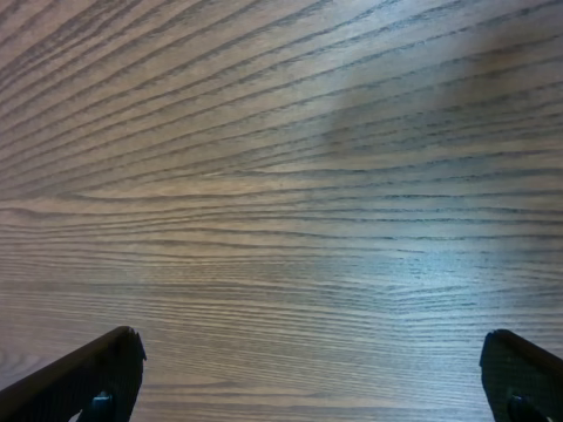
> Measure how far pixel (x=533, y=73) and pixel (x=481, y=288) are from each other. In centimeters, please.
~10.0 centimeters
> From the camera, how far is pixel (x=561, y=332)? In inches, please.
~6.7 inches
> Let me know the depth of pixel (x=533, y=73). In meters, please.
~0.131 meters
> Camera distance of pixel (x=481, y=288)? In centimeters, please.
~17.7 centimeters
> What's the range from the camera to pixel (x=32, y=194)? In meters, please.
~0.281 meters
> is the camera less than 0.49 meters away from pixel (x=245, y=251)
yes
